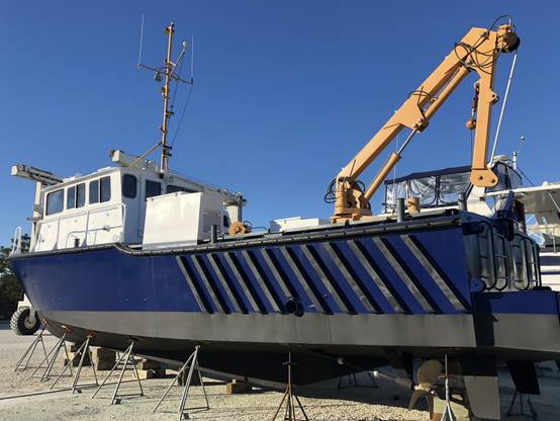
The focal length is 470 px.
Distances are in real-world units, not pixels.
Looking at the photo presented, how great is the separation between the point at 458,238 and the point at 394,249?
0.61 metres

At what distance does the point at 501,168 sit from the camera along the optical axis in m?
12.8

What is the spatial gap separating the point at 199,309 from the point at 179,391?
2152mm

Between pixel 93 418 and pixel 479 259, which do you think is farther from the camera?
pixel 93 418

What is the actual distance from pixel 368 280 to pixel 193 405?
3.25 m

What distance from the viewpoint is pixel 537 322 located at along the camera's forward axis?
13.1 feet

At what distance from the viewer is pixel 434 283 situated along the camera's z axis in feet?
14.3

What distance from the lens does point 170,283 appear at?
6161mm

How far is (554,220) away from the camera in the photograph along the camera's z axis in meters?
12.8

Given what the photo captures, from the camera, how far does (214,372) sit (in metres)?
6.80

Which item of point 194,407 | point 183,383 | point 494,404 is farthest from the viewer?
point 183,383

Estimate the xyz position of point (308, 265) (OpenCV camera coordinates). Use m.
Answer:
(0.31, 0.59, 5.05)

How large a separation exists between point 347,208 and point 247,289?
210cm

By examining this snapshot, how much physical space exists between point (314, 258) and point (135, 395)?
3850 millimetres

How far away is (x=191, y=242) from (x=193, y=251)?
0.98ft

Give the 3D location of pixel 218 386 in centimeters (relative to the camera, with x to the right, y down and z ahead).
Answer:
(-102, 294, 785)

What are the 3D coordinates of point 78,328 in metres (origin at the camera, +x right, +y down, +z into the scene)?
(-3.29, 1.92, 7.71)

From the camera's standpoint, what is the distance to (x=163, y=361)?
742 cm

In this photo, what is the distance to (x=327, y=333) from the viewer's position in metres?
4.92

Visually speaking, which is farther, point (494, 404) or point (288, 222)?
point (288, 222)

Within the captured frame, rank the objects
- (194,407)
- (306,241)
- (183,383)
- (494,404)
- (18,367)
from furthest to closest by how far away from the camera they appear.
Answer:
(18,367)
(183,383)
(194,407)
(306,241)
(494,404)

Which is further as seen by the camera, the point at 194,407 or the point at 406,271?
the point at 194,407

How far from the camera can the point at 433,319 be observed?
437 centimetres
